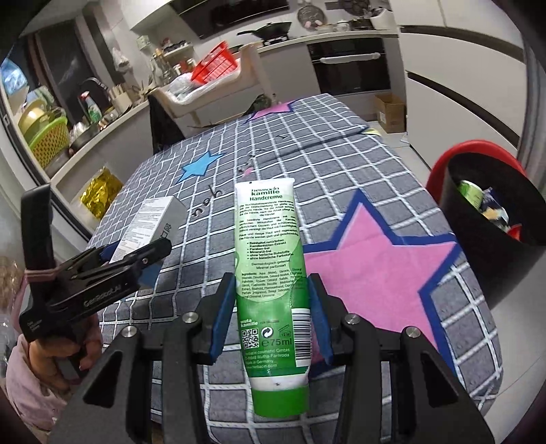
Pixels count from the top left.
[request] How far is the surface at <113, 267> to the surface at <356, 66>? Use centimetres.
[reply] 171.7 centimetres
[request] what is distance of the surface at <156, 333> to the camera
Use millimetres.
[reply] 68 millimetres
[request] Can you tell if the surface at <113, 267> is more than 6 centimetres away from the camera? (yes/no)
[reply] yes
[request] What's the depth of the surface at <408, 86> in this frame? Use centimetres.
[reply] 78.5 centimetres
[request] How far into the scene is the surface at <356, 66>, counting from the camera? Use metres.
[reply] 1.110 metres
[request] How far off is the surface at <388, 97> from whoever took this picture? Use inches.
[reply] 47.4 inches
